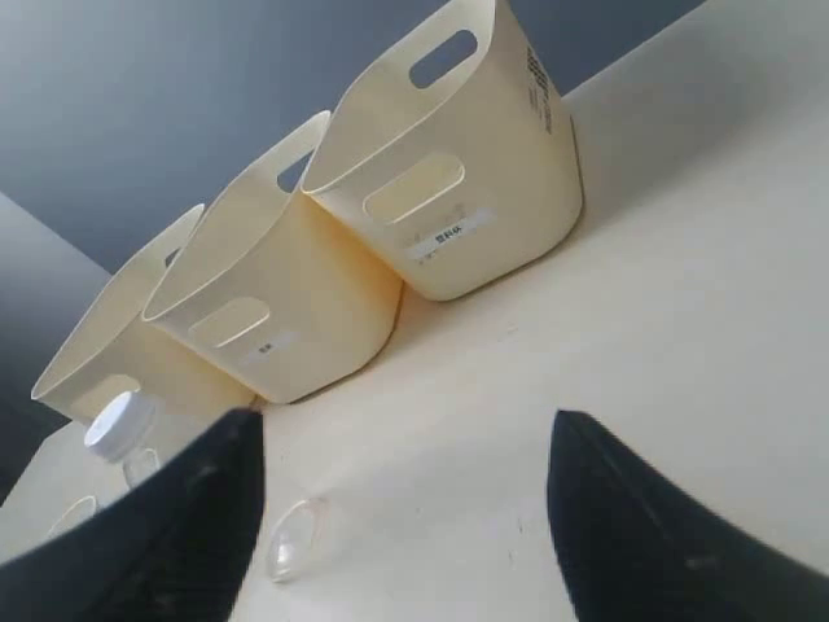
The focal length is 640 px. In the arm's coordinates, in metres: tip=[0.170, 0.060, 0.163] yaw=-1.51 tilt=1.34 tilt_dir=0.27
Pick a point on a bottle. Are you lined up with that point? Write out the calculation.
Bottle: pixel (114, 421)
Going straight down, the gripper lands: below the image
Offset right in the image ~ -0.240 m
Offset up in the image ~ 0.157 m
Image right, in the arm's axes = (cos(yaw), sin(yaw)) = (cos(-1.51), sin(-1.51)) = (0.061, -0.998)
Image up, in the arm's axes = (-sin(yaw), cos(yaw)) = (0.998, 0.061)
Move = offset right * image right + offset up * image up = -0.240 * (0.061, -0.998) + 0.157 * (0.998, 0.061) = (0.142, 0.249) m
Target = tip + move = (0.170, 0.060) + (0.142, 0.249) = (0.312, 0.309) m
Length of the move = sqrt(0.142**2 + 0.249**2) = 0.287 m
Lined up (within 0.02 m)? 0.287 >= 0.02, so no
